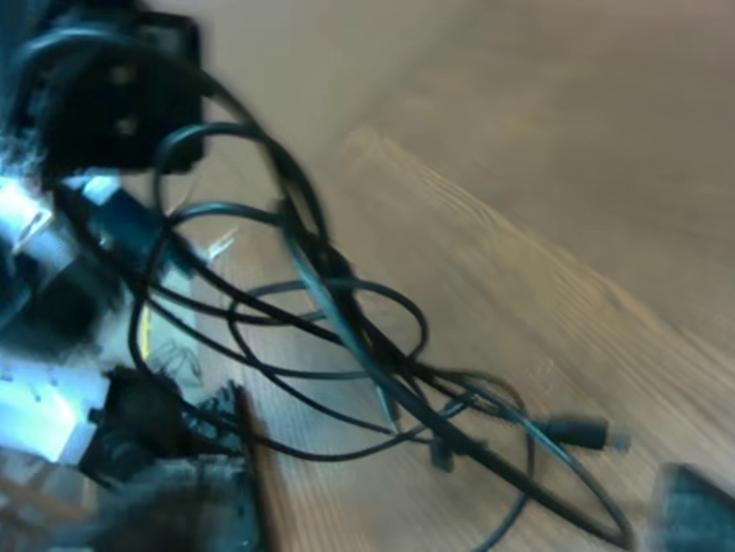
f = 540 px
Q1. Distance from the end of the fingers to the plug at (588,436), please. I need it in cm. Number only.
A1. 30.7

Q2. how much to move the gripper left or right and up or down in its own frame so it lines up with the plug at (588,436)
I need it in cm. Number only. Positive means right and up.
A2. [10.1, -17.7]

